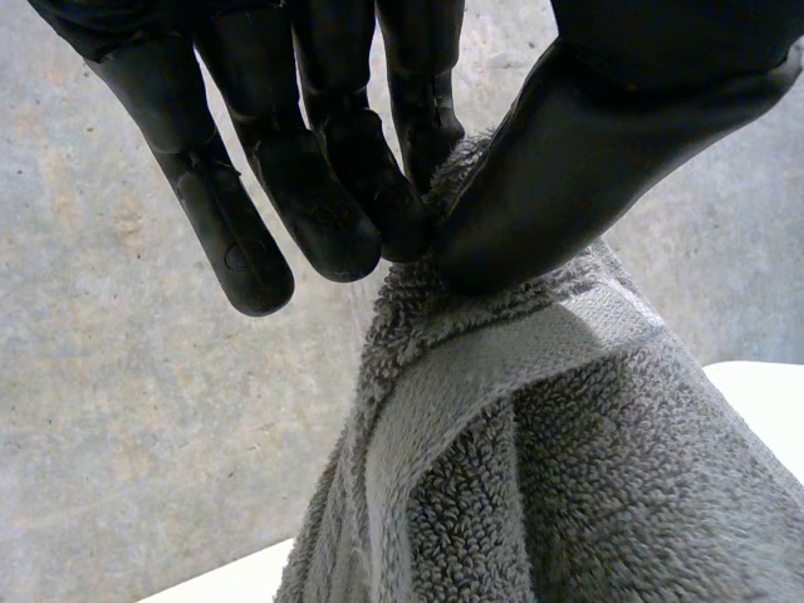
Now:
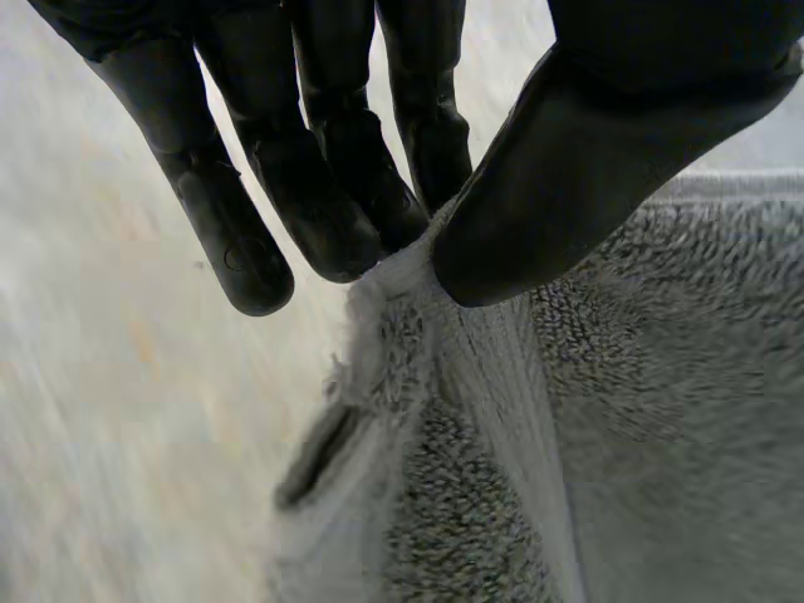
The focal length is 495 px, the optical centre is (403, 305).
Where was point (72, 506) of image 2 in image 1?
out of view
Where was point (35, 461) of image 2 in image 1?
out of view
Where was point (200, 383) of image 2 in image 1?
[43, 157]
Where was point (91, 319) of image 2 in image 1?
out of view
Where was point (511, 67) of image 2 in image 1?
out of view
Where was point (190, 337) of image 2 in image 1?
[43, 101]
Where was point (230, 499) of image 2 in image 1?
[47, 288]
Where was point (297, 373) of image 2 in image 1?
[160, 184]
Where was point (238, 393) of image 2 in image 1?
[86, 183]
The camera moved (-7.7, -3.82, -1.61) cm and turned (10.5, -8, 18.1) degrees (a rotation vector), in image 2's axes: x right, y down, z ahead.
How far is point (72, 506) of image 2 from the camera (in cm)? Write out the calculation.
Same point in image 1: out of view, so can't triangulate
Depth ~ 53.8 cm
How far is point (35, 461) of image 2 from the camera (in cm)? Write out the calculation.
Same point in image 1: out of view, so can't triangulate
Depth ~ 54.4 cm
